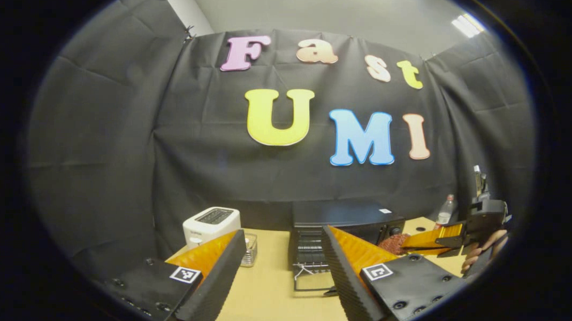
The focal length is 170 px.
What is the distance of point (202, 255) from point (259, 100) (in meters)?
0.855

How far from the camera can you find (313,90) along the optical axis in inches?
33.35

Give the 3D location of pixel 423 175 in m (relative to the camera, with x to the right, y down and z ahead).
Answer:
(0.866, 0.118, 0.815)

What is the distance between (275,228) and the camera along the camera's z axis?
81.8 cm

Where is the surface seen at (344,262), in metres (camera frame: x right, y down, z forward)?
(0.037, 0.071, 0.083)

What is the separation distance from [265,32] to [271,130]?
33.37 inches

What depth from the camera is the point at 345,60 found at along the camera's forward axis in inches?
33.83

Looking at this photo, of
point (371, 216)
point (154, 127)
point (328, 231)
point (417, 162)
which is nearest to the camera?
point (328, 231)

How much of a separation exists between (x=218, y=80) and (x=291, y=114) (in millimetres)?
483

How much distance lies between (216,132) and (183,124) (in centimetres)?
20.5

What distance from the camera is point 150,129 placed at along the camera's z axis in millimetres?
661

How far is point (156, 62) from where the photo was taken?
2.003 ft

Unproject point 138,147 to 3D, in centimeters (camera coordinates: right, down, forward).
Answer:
(-69.0, -6.2, 57.8)

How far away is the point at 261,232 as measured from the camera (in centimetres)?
76.6

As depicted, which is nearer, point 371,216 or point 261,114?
point 371,216

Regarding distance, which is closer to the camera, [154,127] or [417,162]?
[154,127]

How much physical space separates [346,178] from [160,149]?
100.7 cm

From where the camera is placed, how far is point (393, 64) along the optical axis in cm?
87.4

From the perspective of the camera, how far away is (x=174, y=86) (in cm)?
76.2

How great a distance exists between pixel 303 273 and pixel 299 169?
0.532 meters

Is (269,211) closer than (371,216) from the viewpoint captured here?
No

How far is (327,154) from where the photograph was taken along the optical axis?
2.717 feet

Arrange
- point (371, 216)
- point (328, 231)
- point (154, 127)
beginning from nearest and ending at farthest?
point (328, 231) → point (371, 216) → point (154, 127)
